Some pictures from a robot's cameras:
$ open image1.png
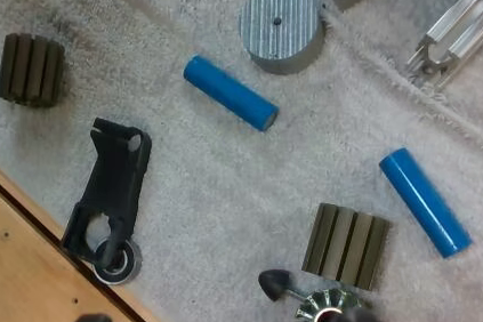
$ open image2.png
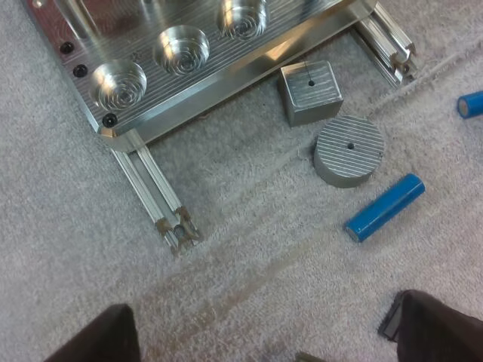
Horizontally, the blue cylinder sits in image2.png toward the right.
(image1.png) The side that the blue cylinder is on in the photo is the right.
